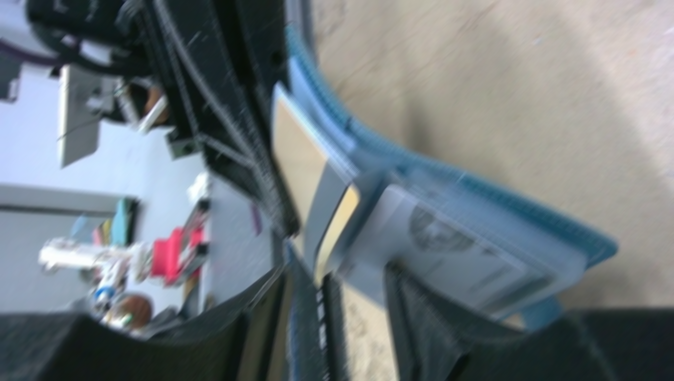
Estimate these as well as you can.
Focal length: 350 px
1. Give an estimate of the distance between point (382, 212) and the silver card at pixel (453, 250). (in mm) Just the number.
28
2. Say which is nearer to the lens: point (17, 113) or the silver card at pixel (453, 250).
silver card at pixel (453, 250)
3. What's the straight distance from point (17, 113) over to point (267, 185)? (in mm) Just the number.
3139
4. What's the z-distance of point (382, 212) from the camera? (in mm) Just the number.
124
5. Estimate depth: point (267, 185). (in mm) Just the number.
154
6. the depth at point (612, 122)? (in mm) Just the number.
141
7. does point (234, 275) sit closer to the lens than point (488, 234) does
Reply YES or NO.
NO
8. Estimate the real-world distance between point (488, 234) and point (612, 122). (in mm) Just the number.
82
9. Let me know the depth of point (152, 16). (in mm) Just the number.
158
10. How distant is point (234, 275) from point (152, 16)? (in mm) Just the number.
492
